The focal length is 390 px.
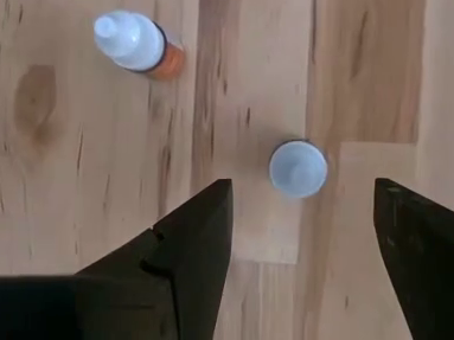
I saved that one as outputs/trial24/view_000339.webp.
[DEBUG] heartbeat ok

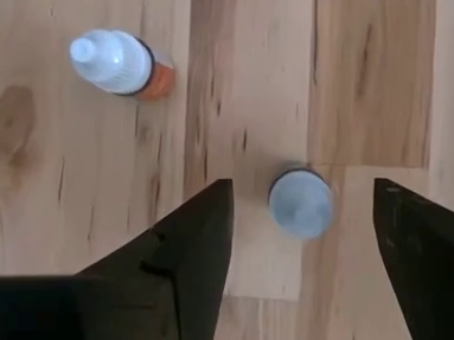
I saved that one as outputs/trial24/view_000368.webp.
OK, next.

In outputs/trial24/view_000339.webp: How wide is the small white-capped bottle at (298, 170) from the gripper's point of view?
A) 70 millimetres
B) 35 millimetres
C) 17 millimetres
C) 17 millimetres
